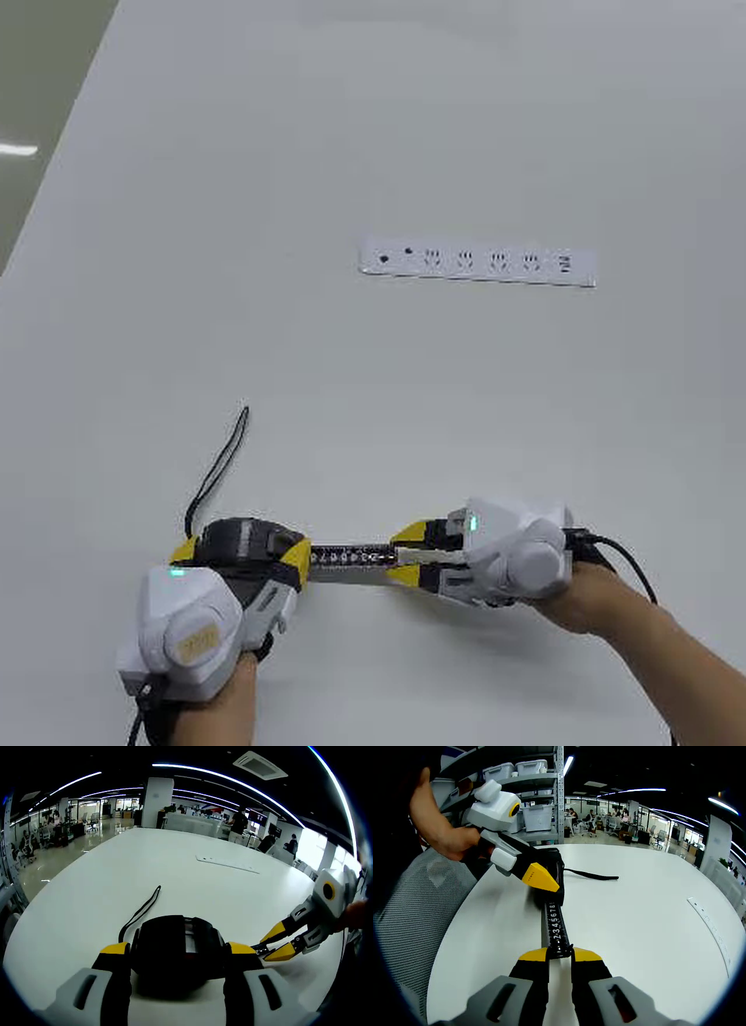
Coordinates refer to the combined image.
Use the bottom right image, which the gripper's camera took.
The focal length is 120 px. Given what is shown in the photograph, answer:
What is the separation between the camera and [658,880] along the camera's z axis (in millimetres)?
285

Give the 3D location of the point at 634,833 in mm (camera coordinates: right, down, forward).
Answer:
(2775, -2156, 3748)

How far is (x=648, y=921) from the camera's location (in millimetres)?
173

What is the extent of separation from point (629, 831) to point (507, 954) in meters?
5.005

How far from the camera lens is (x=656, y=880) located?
0.285 metres

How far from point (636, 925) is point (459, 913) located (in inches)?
13.15

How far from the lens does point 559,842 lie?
0.958 meters

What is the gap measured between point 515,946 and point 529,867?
0.353ft

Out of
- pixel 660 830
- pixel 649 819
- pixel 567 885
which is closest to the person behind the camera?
pixel 567 885

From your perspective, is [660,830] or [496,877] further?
[660,830]

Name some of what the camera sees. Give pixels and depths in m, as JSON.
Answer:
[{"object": "blade", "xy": [555, 923], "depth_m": 0.141}]

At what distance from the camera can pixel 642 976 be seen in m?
0.100

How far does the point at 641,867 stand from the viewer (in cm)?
35.5

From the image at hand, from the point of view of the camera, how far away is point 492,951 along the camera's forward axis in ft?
0.445

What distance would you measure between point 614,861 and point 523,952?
14.65 inches

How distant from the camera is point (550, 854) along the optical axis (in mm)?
182

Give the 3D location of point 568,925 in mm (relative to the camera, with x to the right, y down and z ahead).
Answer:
(10, 53, 178)

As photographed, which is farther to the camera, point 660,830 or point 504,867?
point 660,830
